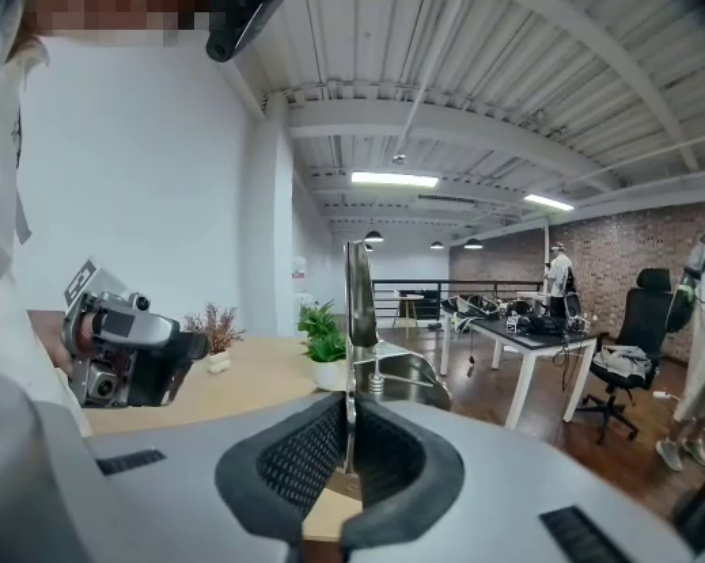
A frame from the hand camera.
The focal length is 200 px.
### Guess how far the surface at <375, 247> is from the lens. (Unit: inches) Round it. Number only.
200

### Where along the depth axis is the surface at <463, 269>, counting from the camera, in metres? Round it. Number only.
5.59

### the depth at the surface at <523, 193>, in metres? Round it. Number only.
3.51

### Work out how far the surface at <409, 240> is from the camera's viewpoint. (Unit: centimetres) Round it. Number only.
509

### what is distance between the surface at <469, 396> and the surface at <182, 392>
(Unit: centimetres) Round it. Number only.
207

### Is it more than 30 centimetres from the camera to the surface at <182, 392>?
yes

